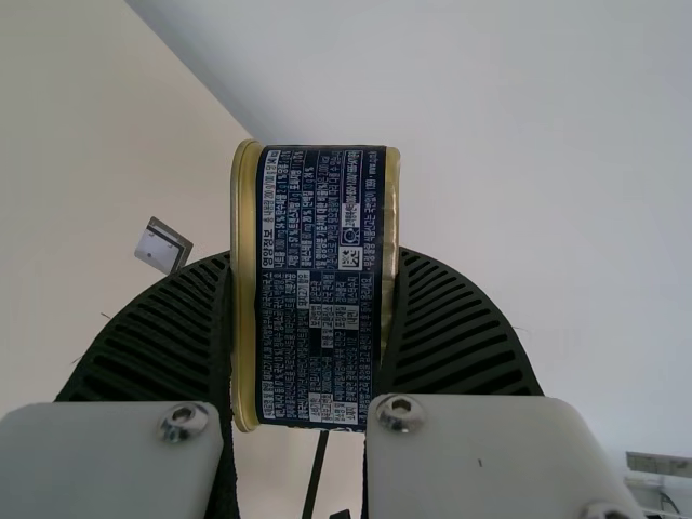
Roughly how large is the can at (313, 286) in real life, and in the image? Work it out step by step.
True size ≈ 7.9 cm
Edge pixels: (312, 426), (315, 146)
Size in the image = sqrt((315 - 312)^2 + (426 - 146)^2) = 280 px
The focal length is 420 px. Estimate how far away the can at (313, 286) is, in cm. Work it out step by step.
Distance = focal length * true size / size in the image = 420 * 7.9 / 280 = 11.8 cm
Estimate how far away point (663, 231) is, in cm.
66.7
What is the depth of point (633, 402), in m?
0.967
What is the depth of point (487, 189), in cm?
67.3
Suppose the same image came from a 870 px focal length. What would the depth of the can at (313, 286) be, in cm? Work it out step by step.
Distance = focal length * true size / size in the image = 870 * 7.9 / 280 = 24.5 cm
